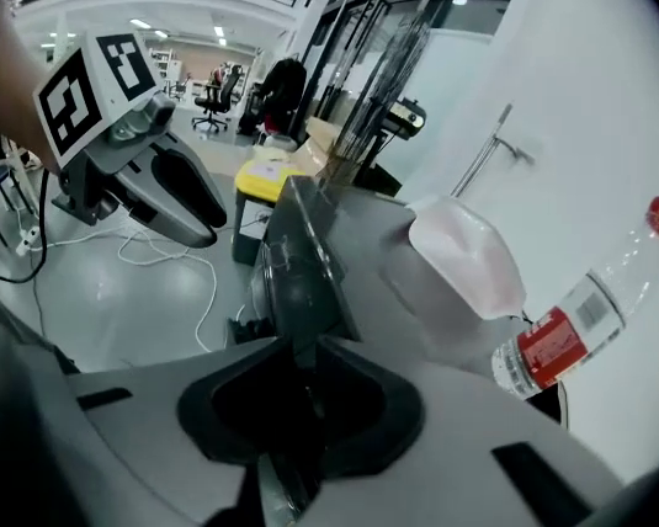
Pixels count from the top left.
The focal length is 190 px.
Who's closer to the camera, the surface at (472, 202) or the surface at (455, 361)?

surface at (455, 361)

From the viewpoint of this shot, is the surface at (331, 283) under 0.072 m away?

nope

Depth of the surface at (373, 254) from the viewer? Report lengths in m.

0.183

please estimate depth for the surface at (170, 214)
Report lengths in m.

0.107

